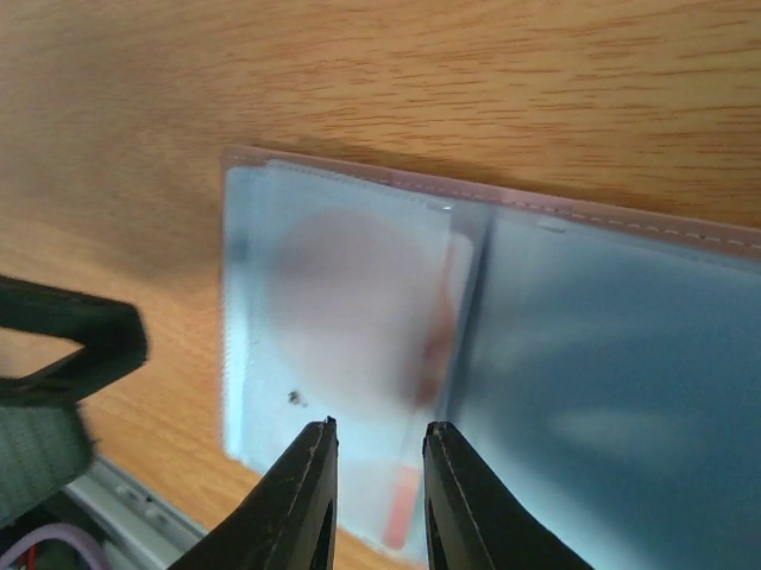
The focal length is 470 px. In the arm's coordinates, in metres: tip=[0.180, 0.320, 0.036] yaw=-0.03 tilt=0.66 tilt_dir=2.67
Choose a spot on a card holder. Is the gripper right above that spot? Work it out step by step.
Card holder: pixel (601, 380)
Spot straight below the gripper: (424, 414)
Error right in the picture ~ 0.036 m
Error up in the picture ~ 0.016 m
Picture right, in the arm's axes = (cos(yaw), sin(yaw)) = (cos(-0.03), sin(-0.03)) = (1.000, -0.030)
Picture up, in the arm's axes = (-sin(yaw), cos(yaw)) = (0.030, 1.000)
Move = error right * picture right + error up * picture up = 0.036 * (1.000, -0.030) + 0.016 * (0.030, 1.000) = (0.036, 0.015) m
Target = tip + move = (0.180, 0.320) + (0.036, 0.015) = (0.216, 0.335) m
Length of the move = sqrt(0.036**2 + 0.015**2) = 0.039 m
Lined up (within 0.02 m)? 0.039 >= 0.02, so no
